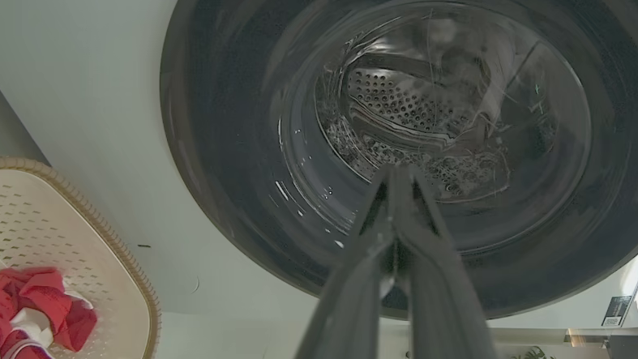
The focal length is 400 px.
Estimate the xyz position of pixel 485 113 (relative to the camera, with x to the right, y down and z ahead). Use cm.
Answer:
(17.1, -6.8, 38.6)

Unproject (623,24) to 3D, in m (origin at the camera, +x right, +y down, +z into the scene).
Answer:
(0.227, -0.117, 0.254)

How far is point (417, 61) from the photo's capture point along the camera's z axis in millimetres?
374

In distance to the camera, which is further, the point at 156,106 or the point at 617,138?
the point at 156,106

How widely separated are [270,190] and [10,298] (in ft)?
0.920

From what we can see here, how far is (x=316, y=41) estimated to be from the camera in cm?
35.7

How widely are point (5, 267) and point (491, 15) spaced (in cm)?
55.1

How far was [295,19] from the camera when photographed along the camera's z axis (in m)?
0.339

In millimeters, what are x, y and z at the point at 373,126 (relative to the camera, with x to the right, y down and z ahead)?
(61, -59, 438)

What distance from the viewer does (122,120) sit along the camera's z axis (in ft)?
1.586

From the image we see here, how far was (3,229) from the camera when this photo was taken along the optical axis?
0.461 meters

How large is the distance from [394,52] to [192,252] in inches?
15.89

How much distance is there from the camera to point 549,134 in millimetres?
363

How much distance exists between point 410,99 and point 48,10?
14.71 inches

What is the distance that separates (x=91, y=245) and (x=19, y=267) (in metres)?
0.074

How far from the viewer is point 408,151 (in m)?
0.443

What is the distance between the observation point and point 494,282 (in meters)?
0.455

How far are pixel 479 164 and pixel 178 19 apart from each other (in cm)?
33.2

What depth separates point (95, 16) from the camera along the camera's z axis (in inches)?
16.27

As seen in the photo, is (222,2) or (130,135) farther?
(130,135)
